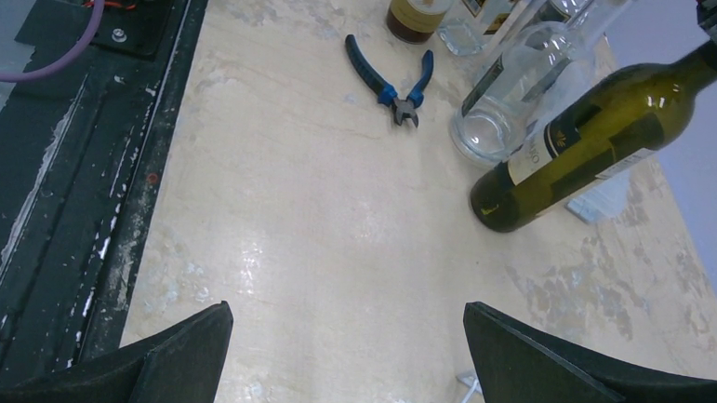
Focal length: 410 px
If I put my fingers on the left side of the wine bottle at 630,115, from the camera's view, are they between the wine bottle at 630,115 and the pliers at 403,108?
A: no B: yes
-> B: yes
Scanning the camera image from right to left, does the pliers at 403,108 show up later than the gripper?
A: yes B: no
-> B: no
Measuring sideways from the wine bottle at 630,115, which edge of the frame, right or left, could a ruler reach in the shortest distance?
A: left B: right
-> B: right
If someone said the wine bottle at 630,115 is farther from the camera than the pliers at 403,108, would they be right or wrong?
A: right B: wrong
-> B: wrong
